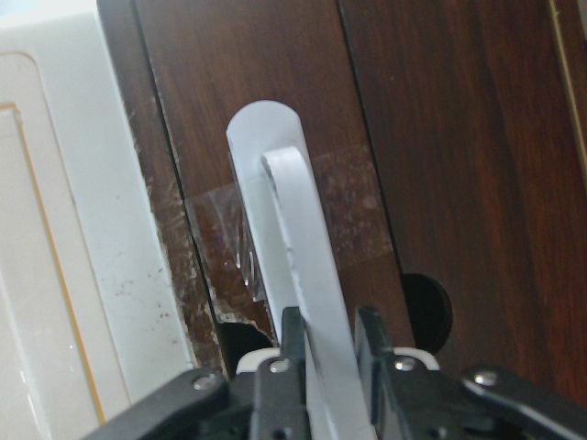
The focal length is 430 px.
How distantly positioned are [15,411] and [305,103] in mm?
165

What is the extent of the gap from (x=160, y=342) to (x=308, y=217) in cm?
8.2

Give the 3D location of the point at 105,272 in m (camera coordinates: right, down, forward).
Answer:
(-0.077, 0.021, 0.168)

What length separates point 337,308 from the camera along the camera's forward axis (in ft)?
0.467

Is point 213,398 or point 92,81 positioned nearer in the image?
point 213,398

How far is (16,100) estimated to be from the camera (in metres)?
0.163

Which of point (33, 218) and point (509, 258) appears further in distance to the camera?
point (509, 258)

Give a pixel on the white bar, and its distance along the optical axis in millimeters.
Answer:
(303, 248), 142 millimeters

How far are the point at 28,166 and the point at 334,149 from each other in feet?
0.390

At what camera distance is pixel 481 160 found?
18.8cm

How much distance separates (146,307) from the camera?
0.171 meters

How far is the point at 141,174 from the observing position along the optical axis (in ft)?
0.547

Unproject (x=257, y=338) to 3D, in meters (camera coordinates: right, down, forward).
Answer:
(-0.018, 0.048, 0.172)

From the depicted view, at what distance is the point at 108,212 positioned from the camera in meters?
0.168

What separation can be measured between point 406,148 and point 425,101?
2.2 centimetres

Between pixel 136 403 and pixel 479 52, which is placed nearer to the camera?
pixel 136 403

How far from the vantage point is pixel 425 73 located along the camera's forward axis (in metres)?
0.184

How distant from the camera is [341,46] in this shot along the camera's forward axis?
0.178 metres
